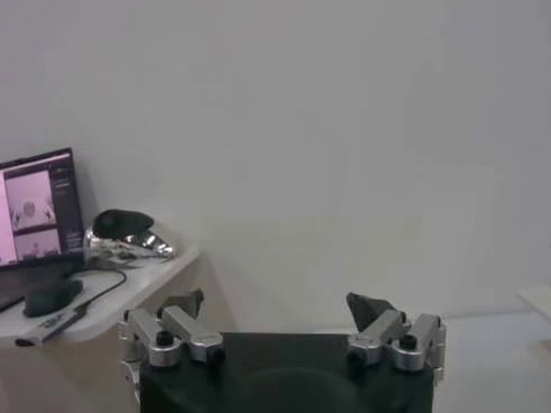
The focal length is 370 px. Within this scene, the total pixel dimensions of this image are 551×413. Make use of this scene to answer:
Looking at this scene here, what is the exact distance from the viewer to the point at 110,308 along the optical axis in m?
0.497

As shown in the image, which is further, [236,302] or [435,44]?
[236,302]

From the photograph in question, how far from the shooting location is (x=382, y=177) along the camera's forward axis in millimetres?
676

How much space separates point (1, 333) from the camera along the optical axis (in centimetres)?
47.5

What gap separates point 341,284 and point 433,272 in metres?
0.169

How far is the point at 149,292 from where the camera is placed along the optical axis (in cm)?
57.2

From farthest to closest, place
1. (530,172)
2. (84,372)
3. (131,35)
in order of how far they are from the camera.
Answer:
1. (84,372)
2. (131,35)
3. (530,172)

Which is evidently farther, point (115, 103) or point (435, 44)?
point (115, 103)

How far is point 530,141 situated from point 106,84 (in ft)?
2.647

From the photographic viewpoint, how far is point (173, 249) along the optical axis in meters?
0.728

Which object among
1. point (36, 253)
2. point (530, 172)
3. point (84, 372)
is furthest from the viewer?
point (84, 372)

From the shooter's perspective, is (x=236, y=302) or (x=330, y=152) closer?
(x=330, y=152)

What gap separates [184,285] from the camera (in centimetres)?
80.5

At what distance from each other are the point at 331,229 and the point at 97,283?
433 millimetres

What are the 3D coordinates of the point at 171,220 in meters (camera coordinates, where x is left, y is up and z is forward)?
(0.225, -0.030, 0.785)

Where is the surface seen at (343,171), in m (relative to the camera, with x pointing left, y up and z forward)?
(-0.126, 0.065, 0.689)

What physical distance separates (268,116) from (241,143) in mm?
74

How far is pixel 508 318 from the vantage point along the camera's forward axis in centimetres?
63.6

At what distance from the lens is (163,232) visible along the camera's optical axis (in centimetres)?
75.0

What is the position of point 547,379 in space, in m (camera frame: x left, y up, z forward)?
(-0.356, -0.227, 0.492)

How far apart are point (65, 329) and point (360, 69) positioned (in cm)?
60.8

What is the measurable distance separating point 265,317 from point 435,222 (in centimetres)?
38.3

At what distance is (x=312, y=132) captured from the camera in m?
0.691
